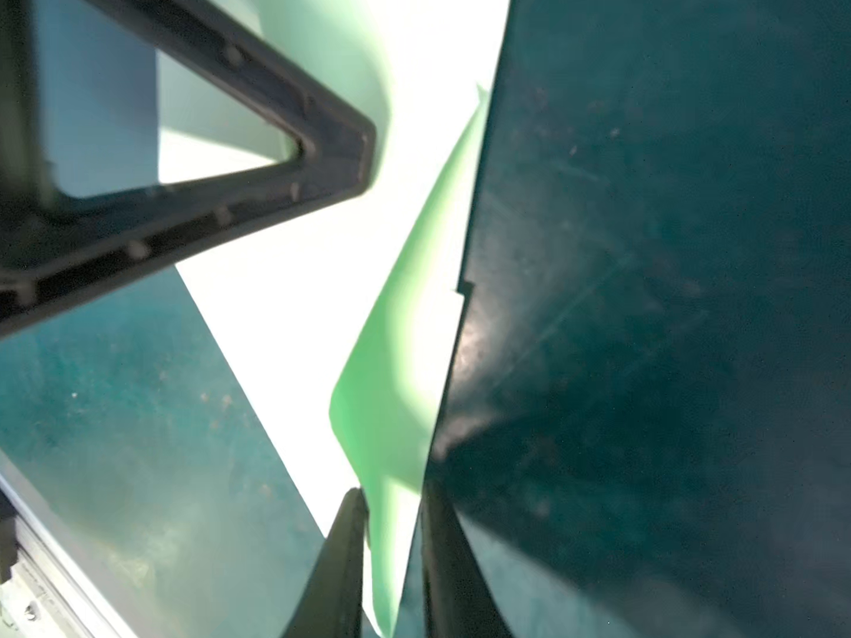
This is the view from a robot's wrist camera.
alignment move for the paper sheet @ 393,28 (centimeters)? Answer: Right 0.4 cm and up 9.5 cm
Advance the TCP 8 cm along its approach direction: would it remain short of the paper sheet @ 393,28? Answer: Nope
